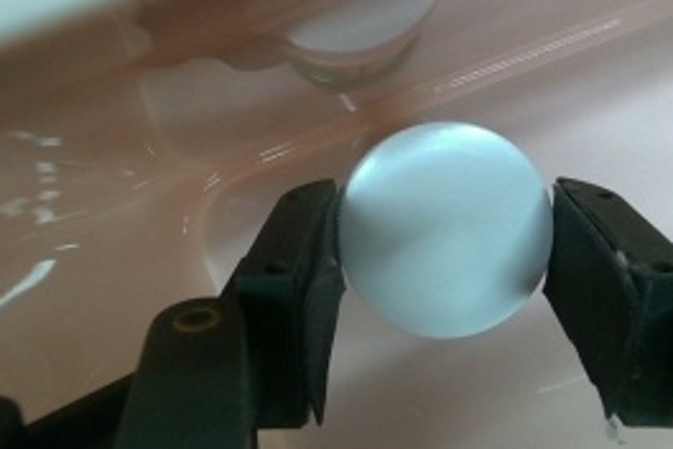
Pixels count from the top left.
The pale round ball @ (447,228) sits 3.8 in from the camera.
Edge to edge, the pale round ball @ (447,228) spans 1.5 in.
